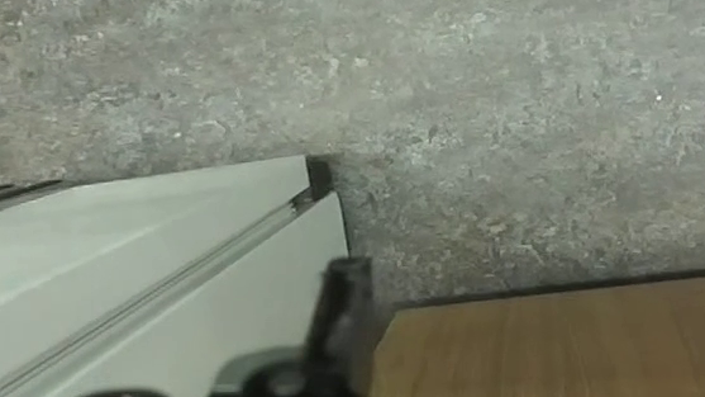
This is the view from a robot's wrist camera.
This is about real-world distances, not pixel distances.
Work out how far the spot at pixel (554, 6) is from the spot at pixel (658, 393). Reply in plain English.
The segment joining the spot at pixel (554, 6) and the spot at pixel (658, 393) has a length of 55.0 centimetres.
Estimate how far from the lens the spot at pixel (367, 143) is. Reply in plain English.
The camera is separated from the spot at pixel (367, 143) by 115.2 centimetres.
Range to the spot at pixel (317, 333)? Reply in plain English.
The distance between the lens and the spot at pixel (317, 333) is 13.3 centimetres.
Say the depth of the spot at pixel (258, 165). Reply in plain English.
The distance between the lens and the spot at pixel (258, 165) is 100.9 centimetres.
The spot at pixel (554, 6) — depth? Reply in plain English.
From where the picture was taken, the spot at pixel (554, 6) is about 107.0 centimetres away.
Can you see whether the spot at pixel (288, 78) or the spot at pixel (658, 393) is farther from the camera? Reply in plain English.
Between the spot at pixel (658, 393) and the spot at pixel (288, 78), the one that lies farther from the camera is the spot at pixel (288, 78).
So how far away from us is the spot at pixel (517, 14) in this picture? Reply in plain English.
Seen from the camera, the spot at pixel (517, 14) lies at a depth of 108.3 centimetres.
